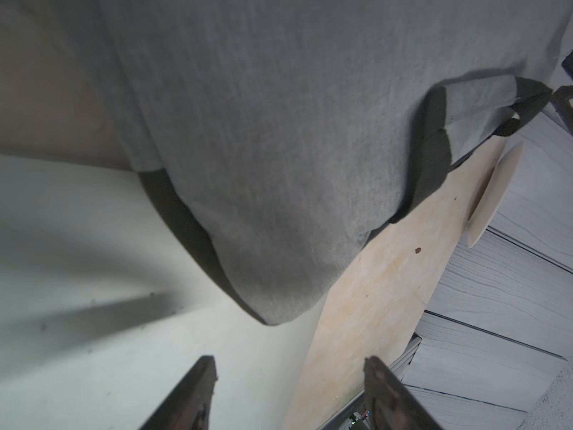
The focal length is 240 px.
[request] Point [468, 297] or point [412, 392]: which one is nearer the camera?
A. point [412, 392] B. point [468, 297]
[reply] B
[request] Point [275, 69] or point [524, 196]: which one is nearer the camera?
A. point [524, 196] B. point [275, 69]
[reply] B
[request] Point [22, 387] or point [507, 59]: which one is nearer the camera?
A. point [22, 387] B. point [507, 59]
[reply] A
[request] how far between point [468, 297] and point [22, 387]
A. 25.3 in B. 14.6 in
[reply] A
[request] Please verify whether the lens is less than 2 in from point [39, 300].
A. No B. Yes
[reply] A
